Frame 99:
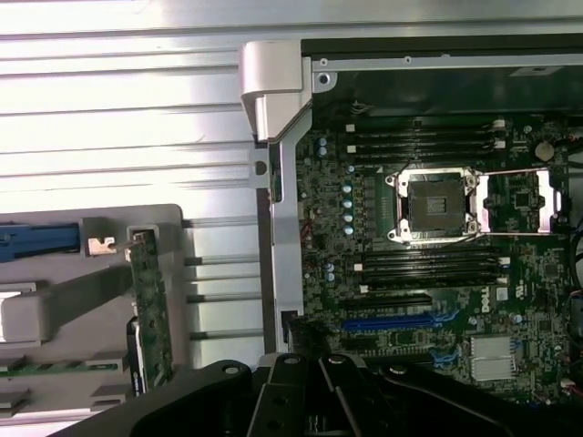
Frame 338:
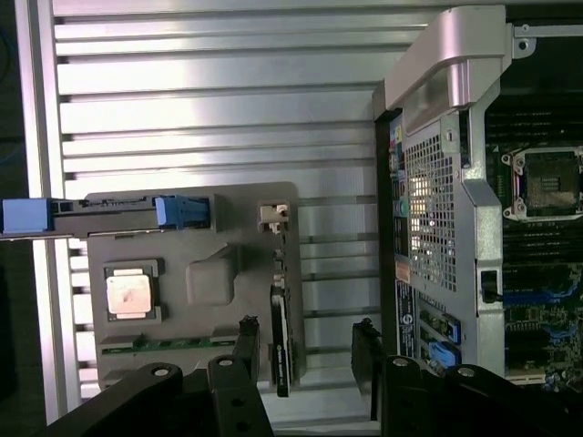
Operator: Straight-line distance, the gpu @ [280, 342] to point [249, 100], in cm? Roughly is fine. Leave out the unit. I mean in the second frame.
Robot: 24
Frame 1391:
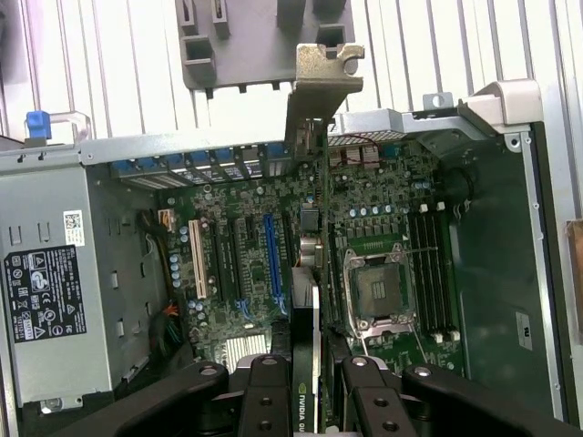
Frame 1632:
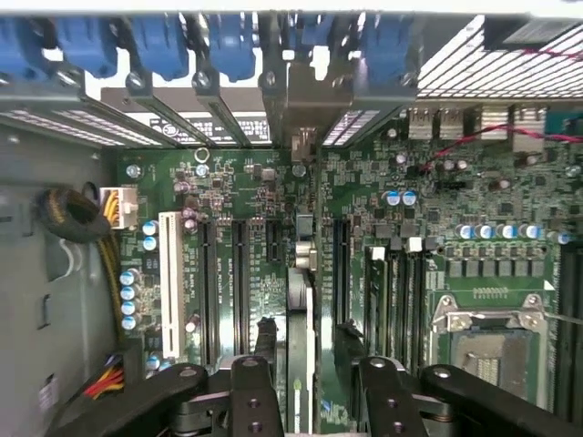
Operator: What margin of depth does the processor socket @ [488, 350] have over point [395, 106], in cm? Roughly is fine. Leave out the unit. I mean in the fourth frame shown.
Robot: 11
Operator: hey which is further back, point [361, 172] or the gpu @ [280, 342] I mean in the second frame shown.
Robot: point [361, 172]
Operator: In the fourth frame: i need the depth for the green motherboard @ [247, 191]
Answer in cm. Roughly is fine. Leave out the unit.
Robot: 22
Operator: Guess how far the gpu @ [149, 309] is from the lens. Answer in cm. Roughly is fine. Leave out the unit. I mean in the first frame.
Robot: 31
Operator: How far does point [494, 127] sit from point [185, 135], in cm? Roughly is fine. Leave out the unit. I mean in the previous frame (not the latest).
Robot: 23
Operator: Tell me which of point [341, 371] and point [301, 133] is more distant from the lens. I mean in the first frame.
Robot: point [301, 133]
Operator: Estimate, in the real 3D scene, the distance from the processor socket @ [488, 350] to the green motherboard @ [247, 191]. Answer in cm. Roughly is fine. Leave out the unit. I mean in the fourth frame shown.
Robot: 18
